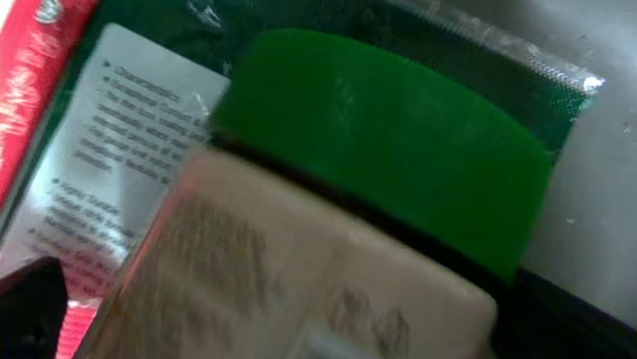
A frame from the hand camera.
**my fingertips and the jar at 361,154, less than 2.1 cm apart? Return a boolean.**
False

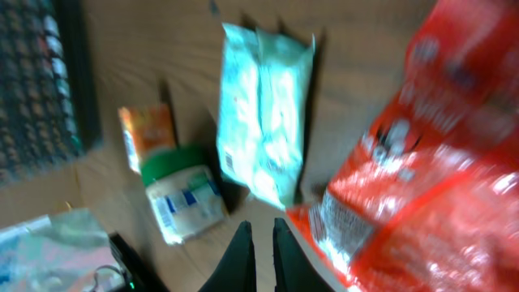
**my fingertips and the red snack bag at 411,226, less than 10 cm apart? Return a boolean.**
True

